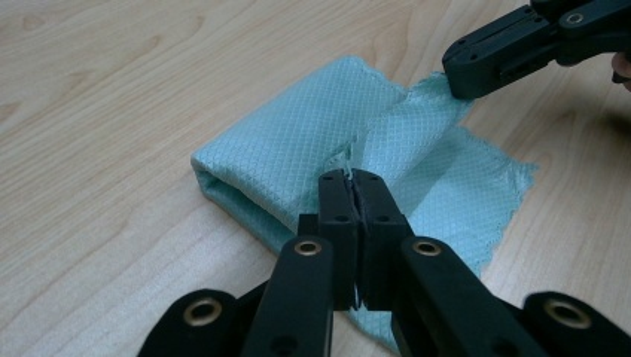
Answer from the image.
**distance from camera to point (x=168, y=84)?**
Roughly 18.3cm from the viewpoint.

**Compute the depth of point (x=125, y=149) in camera coordinates.**
Maybe 15.7cm.

**Point (x=338, y=133) is how far from the camera?**
15.2cm from the camera.

**Distance of point (x=384, y=177) from camera < 20cm? Write 1 for yes and 0 for no.**
1

**Let me know the depth of point (x=61, y=113).**
That's 16.3cm.

**Any idea how far point (x=168, y=84) is from point (x=384, y=177)?**
Approximately 14.0cm.

